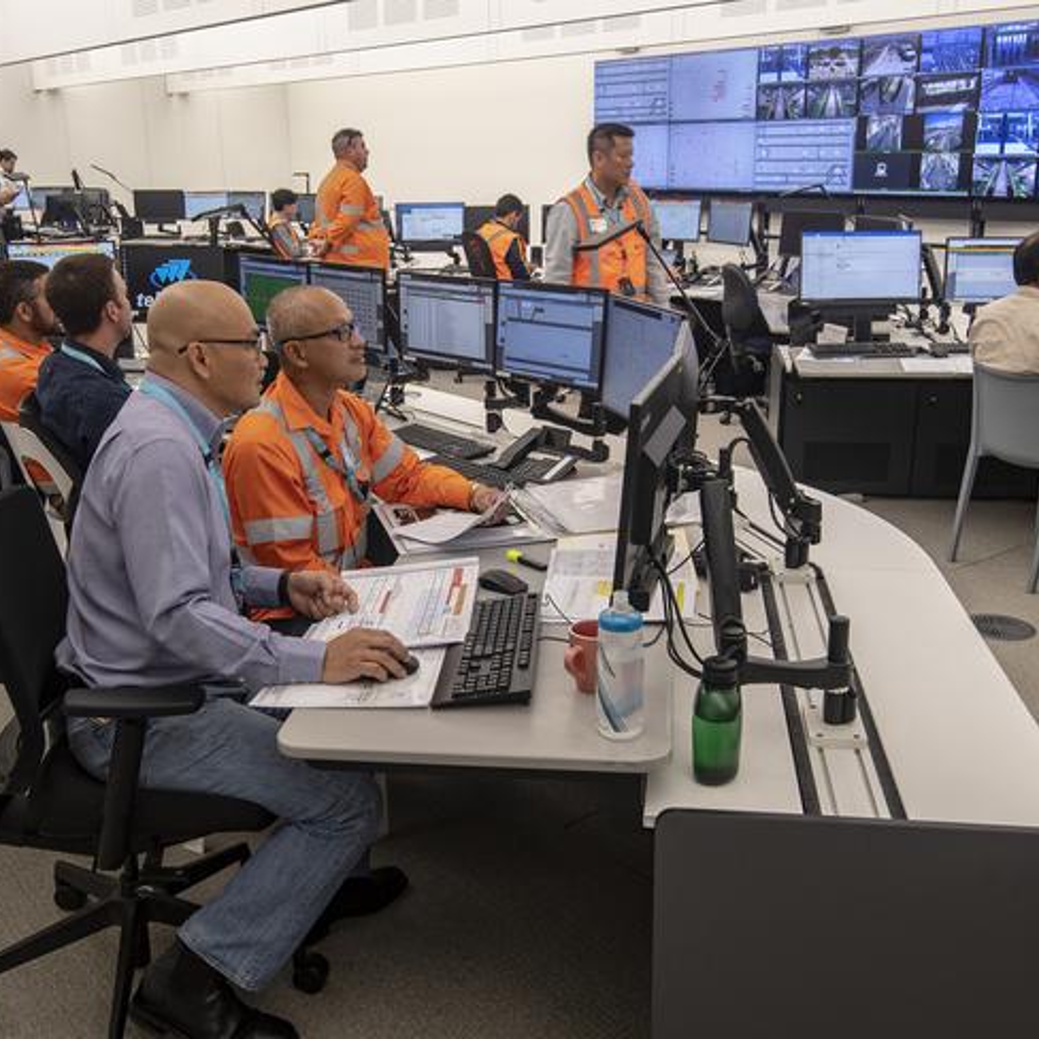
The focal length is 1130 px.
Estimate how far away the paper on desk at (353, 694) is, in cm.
167.7
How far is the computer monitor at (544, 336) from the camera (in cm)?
306.4
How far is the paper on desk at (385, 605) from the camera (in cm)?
196.4
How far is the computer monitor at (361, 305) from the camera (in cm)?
366.2
